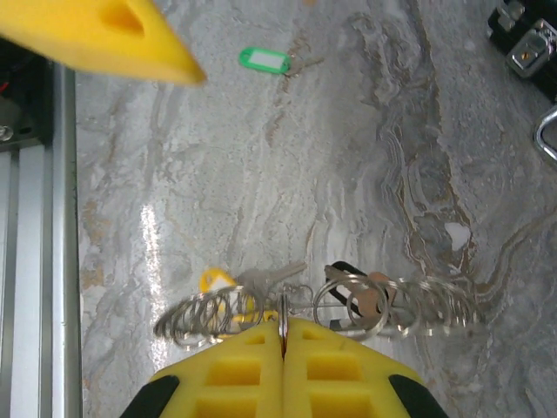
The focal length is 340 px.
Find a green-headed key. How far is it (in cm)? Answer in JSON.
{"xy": [264, 59], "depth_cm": 30.9}
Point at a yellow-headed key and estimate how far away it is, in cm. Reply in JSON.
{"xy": [213, 280], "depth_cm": 25.5}
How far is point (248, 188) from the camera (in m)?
0.276
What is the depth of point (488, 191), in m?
0.266
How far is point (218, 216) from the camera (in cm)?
27.0
